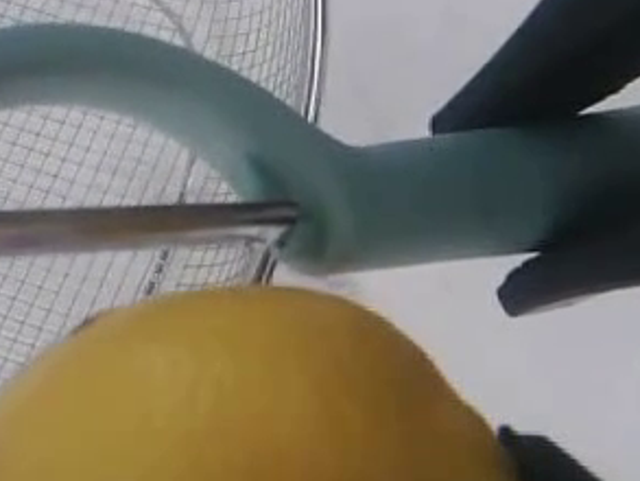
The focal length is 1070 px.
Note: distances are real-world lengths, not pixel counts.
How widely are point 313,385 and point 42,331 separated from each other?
0.239 m

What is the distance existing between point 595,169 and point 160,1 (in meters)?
0.231

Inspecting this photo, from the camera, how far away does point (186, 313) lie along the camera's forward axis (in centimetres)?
10.8

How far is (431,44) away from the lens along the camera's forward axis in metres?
0.369

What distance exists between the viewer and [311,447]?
0.318 ft

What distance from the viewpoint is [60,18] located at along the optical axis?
35.7 cm

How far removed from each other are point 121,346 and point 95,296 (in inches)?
9.00

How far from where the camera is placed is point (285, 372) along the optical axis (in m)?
0.101

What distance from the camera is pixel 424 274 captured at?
338 mm

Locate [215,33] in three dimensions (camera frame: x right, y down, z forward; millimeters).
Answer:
(-34, -68, 351)

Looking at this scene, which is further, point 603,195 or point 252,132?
point 603,195

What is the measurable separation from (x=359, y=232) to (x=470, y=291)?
0.199 m

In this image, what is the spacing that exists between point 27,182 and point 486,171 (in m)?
0.222

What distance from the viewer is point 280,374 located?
0.331ft

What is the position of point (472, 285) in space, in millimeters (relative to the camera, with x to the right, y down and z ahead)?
(46, 14, 336)

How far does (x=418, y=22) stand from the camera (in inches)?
14.63

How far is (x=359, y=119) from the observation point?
358mm

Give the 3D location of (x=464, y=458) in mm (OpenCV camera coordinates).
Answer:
(14, 21, 107)
